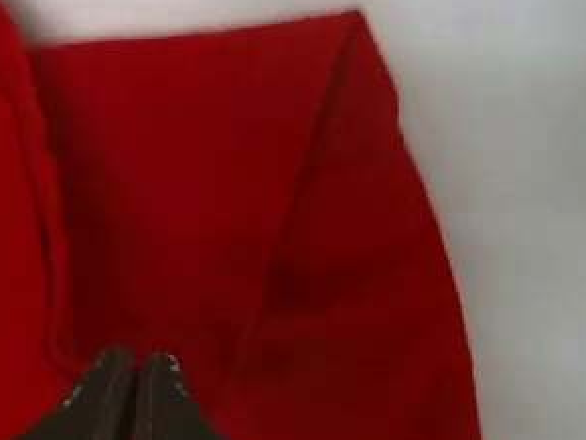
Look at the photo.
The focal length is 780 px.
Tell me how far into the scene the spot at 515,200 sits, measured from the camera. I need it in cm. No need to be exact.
The depth is 22 centimetres.
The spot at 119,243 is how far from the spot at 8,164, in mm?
I'd say 36 millimetres.
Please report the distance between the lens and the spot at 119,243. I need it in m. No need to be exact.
About 0.21 metres.
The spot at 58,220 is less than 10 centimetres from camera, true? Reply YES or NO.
NO
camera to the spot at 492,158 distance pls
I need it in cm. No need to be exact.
The spot at 492,158 sits about 21 centimetres away.
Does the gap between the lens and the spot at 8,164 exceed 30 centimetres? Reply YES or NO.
NO
